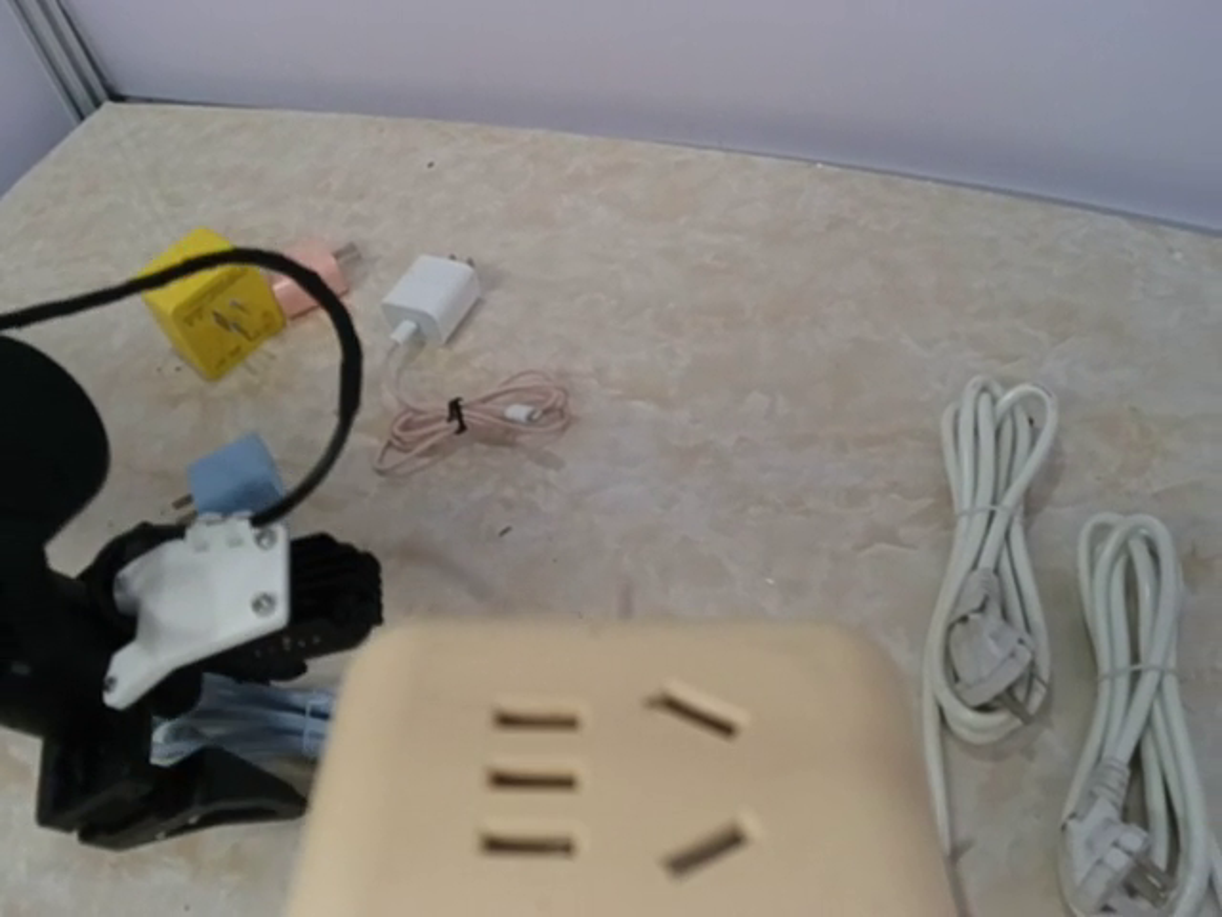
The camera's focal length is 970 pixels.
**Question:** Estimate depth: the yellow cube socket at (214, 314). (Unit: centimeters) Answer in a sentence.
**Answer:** In this image, the depth of the yellow cube socket at (214, 314) is roughly 54.0 cm.

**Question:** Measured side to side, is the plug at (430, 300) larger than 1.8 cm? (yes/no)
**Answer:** yes

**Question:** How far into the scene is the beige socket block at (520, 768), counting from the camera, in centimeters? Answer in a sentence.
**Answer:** The distance between the lens and the beige socket block at (520, 768) is 8.0 cm.

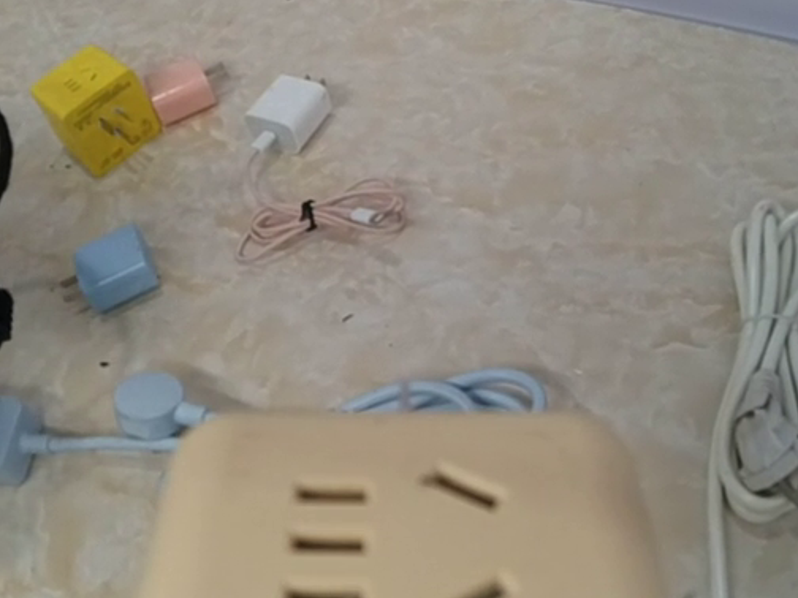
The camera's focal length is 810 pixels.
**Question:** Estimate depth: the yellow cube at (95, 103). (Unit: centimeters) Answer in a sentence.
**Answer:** In this image, the depth of the yellow cube at (95, 103) is roughly 51.3 cm.

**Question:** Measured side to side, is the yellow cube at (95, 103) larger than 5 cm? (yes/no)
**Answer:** yes

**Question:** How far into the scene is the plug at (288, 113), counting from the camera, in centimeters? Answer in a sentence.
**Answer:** The distance between the lens and the plug at (288, 113) is 51.0 cm.

